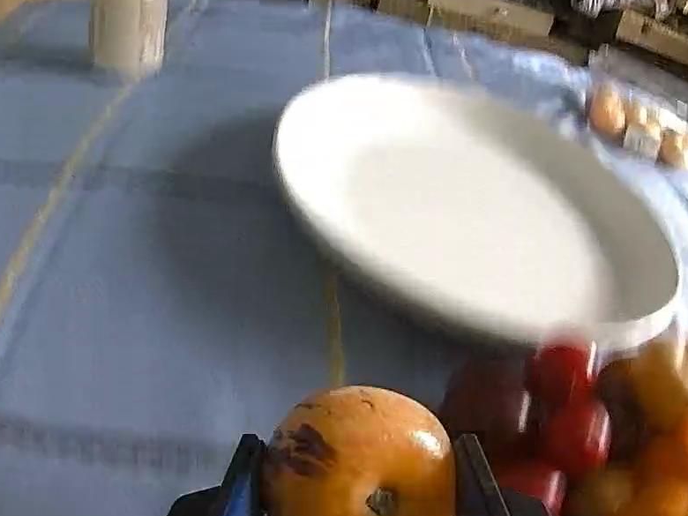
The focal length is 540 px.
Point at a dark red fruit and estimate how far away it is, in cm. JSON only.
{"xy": [561, 370], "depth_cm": 19.4}
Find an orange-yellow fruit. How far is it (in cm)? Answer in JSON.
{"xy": [360, 468], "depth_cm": 10.0}
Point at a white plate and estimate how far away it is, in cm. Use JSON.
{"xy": [478, 218], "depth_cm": 32.8}
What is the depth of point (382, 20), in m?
0.599
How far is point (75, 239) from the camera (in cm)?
24.8
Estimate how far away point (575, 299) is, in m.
0.291
